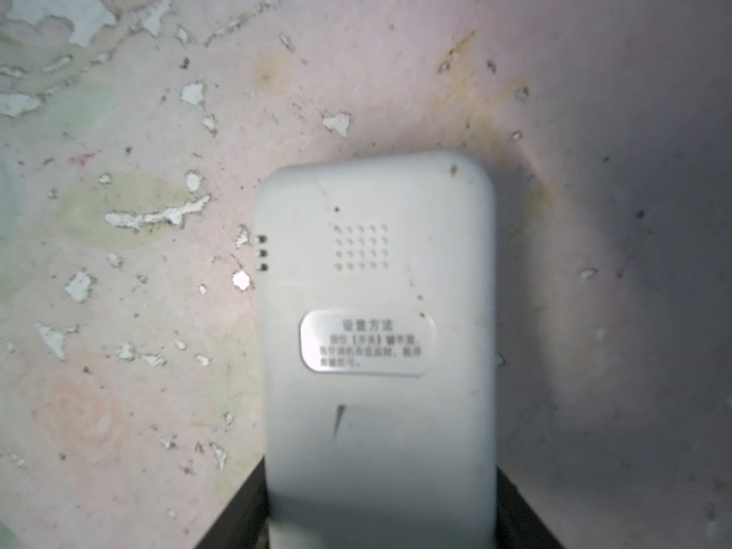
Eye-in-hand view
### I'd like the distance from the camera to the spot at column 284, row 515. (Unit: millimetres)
70 millimetres

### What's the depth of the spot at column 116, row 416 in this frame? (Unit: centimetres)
11.9 centimetres

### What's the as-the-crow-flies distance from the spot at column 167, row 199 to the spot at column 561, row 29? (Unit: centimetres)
12.9 centimetres

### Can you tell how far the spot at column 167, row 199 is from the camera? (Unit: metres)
0.108 metres

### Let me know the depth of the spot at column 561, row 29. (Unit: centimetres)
8.7 centimetres

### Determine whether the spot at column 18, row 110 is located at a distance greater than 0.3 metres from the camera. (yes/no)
no

